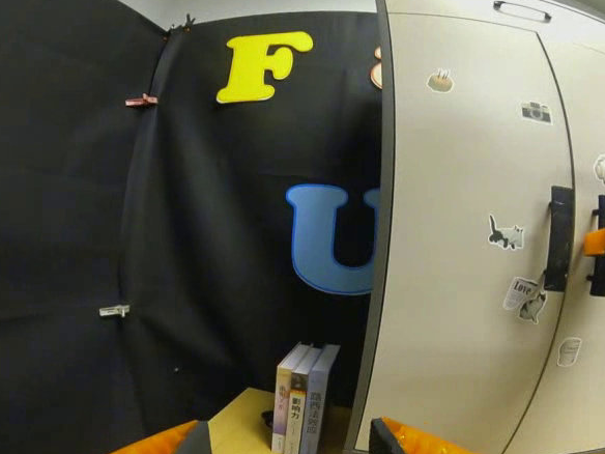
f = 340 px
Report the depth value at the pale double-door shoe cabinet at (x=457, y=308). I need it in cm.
39.0cm
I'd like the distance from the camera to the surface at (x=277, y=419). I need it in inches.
21.6in
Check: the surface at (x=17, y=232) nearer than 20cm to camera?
No
